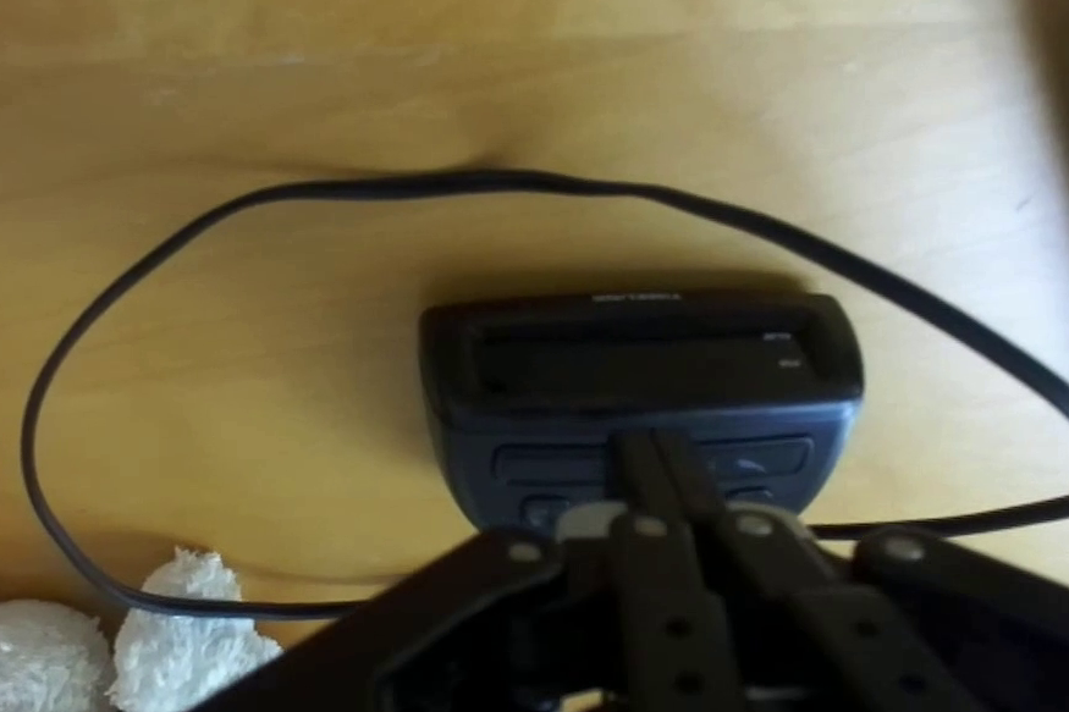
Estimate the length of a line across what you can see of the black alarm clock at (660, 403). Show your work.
Real span: about 9.5 cm
Endpoints: (430, 420), (864, 389)
Span in pixels = sqrt((864 - 430)^2 + (420 - 389)^2) = 435 px
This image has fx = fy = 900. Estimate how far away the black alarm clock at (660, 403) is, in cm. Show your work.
Distance = focal length * real span / span in pixels = 900 * 9.5 / 435 = 19.7 cm
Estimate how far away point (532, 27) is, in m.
0.185
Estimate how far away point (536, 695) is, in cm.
12.3
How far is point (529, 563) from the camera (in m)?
0.116
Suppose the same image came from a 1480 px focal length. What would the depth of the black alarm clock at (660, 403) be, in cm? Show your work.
Distance = focal length * real span / span in pixels = 1480 * 9.5 / 435 = 32.3 cm
